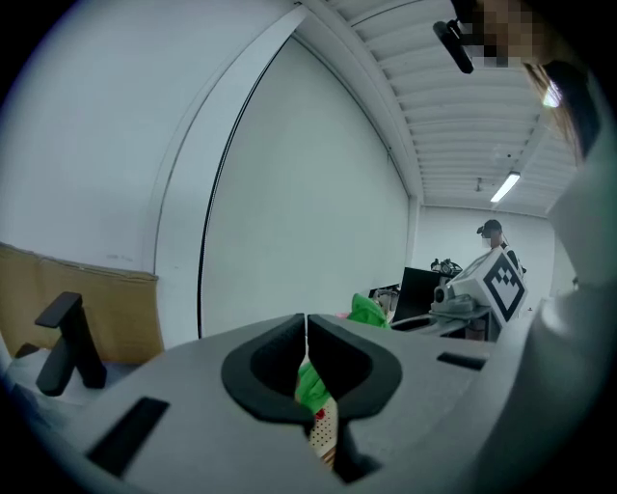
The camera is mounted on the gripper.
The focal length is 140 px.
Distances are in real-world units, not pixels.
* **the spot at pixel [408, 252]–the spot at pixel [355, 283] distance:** 8.6 feet
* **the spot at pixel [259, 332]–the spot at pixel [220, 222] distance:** 1.7 feet
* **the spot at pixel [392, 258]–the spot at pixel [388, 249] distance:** 1.2 feet
